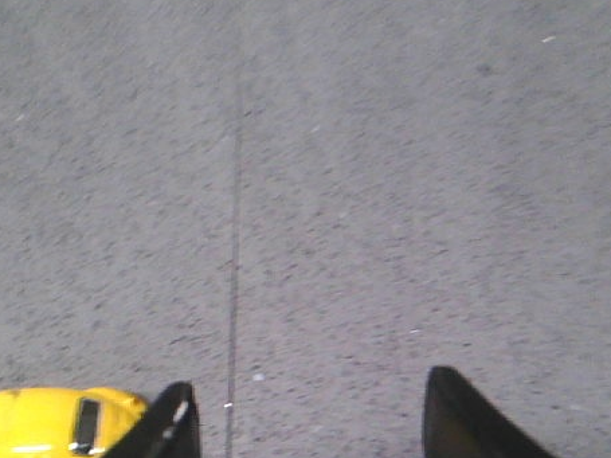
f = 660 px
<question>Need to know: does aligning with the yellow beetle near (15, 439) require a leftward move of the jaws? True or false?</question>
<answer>True</answer>
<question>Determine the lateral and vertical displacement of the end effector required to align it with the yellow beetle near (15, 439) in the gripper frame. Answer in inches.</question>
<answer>5.2 in to the left, 4.4 in down</answer>
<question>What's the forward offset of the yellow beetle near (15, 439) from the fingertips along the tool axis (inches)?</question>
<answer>Around 5.7 in</answer>
